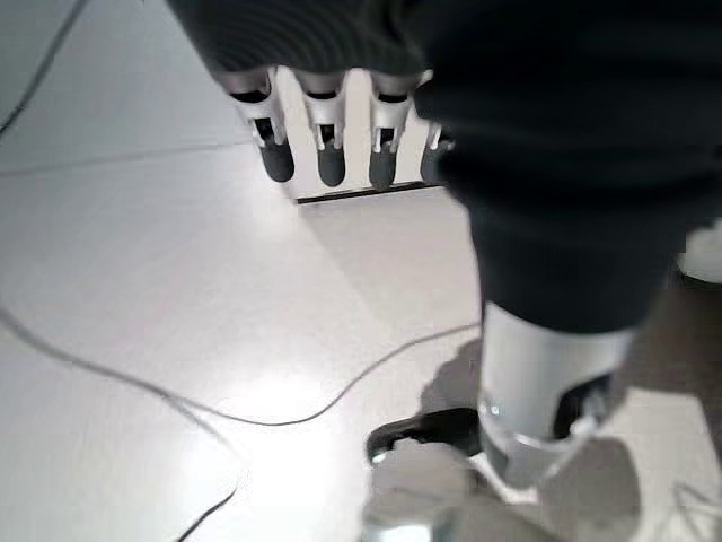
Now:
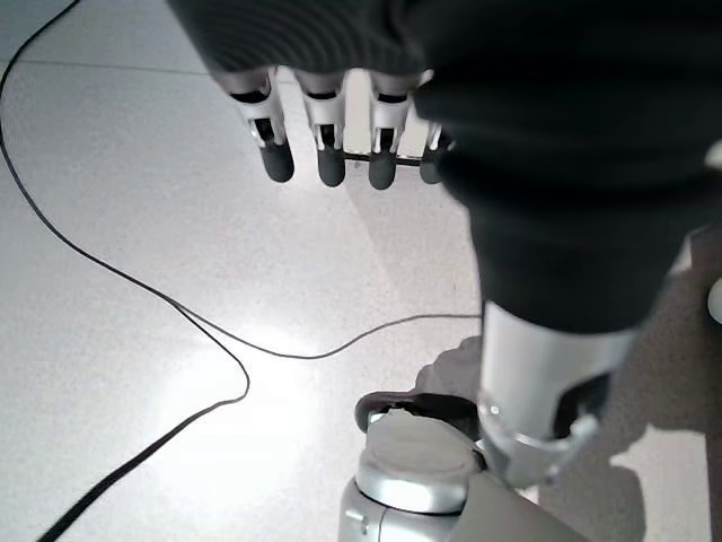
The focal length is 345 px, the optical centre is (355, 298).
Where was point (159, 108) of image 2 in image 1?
[112, 193]
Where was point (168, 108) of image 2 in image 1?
[121, 192]
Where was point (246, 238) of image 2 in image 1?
[222, 302]
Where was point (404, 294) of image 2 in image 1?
[389, 322]
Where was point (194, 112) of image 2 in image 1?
[147, 189]
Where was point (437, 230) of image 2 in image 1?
[406, 253]
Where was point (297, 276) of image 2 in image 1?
[280, 328]
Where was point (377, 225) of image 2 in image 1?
[347, 260]
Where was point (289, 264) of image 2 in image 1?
[270, 318]
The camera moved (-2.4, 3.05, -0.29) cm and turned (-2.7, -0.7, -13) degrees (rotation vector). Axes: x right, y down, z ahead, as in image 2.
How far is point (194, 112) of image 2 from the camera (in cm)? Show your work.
Match in image 1: (147, 189)
Lens distortion: small
With the camera's turn undone = (147, 189) rotated by (2.7, 0.7, 13) degrees = (181, 127)
Disparity in y = 127 - 112 = 15 px
Pixels from centre = 127 - 298 = -171 px
Depth = (focal length * move down - pixels from centre * move ahead) / disparity = (345 * 3.05 - (-171) * (-0.29)) / 15 = (1052.25 - 49.59) / 15 = 1002.66 / 15 = 66.8 cm
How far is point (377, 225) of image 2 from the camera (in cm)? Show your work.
Match in image 1: (347, 260)
Lens distortion: small
With the camera's turn undone = (347, 260) rotated by (2.7, 0.7, 13) degrees = (362, 243)
Disparity in y = 243 - 225 = 18 px
Pixels from centre = 243 - 298 = -55 px
Depth = (focal length * move down - pixels from centre * move ahead) / disparity = (345 * 3.05 - (-55) * (-0.29)) / 18 = (1052.25 - 15.95) / 18 = 1036.3 / 18 = 57.6 cm
